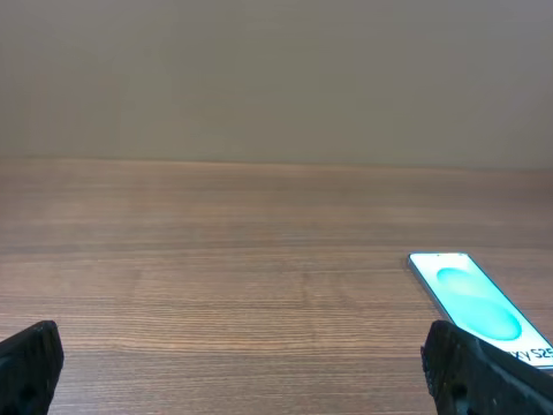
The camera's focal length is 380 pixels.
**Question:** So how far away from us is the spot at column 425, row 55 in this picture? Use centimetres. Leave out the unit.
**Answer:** 58.4

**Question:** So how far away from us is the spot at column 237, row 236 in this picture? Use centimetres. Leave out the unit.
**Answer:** 44.1

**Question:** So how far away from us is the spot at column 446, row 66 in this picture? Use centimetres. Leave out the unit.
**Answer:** 59.5

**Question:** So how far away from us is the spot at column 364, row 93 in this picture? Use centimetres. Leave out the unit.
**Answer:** 60.3

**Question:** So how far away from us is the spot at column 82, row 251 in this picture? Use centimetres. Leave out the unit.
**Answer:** 39.1

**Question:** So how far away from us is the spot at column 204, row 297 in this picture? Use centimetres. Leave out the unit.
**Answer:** 34.8

